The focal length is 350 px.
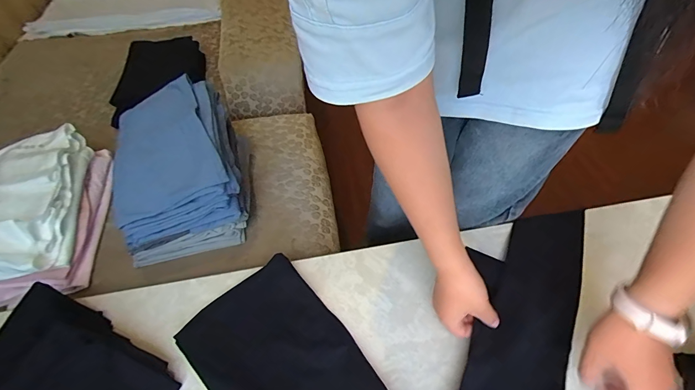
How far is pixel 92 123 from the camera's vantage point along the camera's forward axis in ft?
2.89

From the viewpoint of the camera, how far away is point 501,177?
490 mm

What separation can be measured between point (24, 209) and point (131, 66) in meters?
0.49

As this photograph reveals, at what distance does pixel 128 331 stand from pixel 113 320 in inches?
1.19

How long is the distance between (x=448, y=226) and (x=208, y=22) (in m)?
1.24

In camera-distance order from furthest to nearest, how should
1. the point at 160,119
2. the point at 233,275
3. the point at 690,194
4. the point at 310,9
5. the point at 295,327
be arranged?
the point at 160,119 → the point at 233,275 → the point at 295,327 → the point at 690,194 → the point at 310,9

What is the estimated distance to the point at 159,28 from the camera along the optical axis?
120.3 centimetres

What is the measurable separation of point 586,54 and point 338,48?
0.26 meters

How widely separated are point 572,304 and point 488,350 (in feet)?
0.53

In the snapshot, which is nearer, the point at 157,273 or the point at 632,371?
the point at 632,371

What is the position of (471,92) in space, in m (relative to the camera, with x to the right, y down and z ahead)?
(0.138, -0.114, 0.395)

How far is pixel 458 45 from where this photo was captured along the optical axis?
349 mm

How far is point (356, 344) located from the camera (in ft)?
1.47

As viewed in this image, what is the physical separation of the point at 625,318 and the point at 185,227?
0.57 meters

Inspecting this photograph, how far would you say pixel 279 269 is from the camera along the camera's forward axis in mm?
506

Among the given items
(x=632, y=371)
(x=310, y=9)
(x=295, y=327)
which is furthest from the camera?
(x=295, y=327)

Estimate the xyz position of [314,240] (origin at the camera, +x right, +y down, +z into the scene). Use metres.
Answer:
(-0.058, 0.080, 0.622)

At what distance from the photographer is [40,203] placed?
573 millimetres

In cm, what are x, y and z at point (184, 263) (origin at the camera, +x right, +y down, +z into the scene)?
(-28.0, 11.7, 60.8)

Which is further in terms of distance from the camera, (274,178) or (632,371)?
(274,178)

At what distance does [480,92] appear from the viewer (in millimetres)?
396

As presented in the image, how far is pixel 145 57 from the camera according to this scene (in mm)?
924

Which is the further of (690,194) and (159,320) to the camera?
(159,320)
